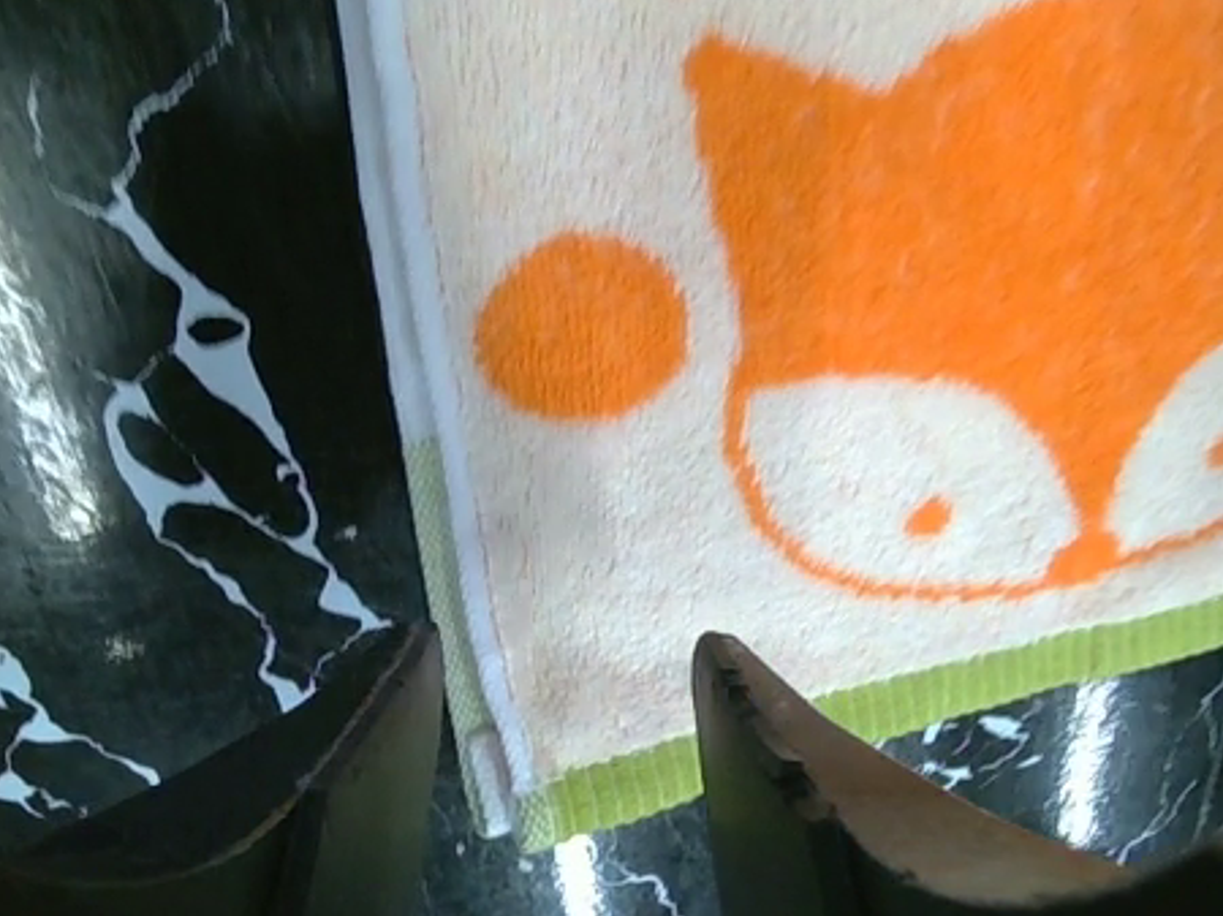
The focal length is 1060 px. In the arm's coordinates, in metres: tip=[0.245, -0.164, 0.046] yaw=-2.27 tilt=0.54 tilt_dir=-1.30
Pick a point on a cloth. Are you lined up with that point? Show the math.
Cloth: at (911, 262)
Spot straight below the gripper: (515, 578)
Gap right in the picture ≈ 0.065 m
Gap up in the picture ≈ 0.048 m
Picture right, in the arm's axes = (cos(yaw), sin(yaw)) = (cos(-2.27), sin(-2.27)) = (-0.644, -0.765)
Picture up, in the arm's axes = (-sin(yaw), cos(yaw)) = (0.765, -0.644)
Move = gap right · picture right + gap up · picture up = 0.065 · (-0.644, -0.765) + 0.048 · (0.765, -0.644) = (-0.005, -0.081) m
New position = tip + move = (0.245, -0.164) + (-0.005, -0.081) = (0.240, -0.245) m
Length of the move = √((-0.005)² + (-0.081)²) = 0.081 m
Lined up (within 0.02 m)? 0.081 ≥ 0.02, so no
